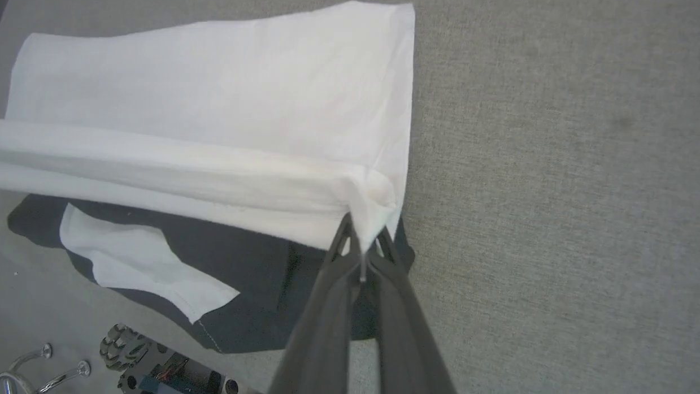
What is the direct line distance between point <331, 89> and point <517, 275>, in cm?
My estimate is 14.6 centimeters.
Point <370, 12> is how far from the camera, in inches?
I'd estimate 6.7 inches.
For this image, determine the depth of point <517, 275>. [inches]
Roughly 5.5 inches from the viewpoint.
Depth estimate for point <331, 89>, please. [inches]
That's 6.6 inches.
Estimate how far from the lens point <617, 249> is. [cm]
Approximately 12.9 centimeters.
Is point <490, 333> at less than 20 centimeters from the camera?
yes
